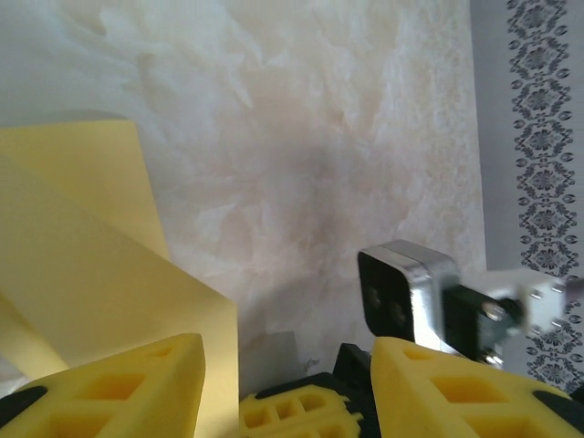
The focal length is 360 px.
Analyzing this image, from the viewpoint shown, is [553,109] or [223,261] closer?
[223,261]

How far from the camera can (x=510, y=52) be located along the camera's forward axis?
20.83 inches

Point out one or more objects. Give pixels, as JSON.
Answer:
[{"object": "paper", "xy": [83, 256]}]

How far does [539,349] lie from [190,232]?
0.615m

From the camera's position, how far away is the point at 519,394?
0.063 m

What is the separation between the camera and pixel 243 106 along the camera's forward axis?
17.1 centimetres

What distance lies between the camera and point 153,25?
5.37 inches

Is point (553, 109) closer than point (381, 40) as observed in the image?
No

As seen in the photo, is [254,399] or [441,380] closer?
[441,380]

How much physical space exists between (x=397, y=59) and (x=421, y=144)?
0.083m

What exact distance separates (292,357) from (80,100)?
15.3 centimetres

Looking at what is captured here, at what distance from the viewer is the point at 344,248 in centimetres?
23.5

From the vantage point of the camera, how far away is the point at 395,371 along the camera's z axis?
7.6 cm

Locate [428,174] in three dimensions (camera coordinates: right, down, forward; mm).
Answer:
(143, -47, 358)

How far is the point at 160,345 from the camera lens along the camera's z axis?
8.2cm

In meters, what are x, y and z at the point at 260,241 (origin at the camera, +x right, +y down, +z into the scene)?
(-0.012, 0.009, 0.176)

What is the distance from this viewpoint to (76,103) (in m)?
0.115

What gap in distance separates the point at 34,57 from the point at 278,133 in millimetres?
110
